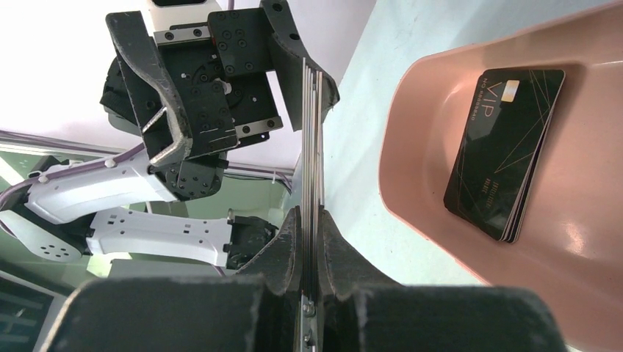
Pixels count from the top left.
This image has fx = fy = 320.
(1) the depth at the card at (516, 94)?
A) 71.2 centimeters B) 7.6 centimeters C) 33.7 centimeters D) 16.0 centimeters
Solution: D
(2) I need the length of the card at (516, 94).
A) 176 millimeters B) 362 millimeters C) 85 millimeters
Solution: C
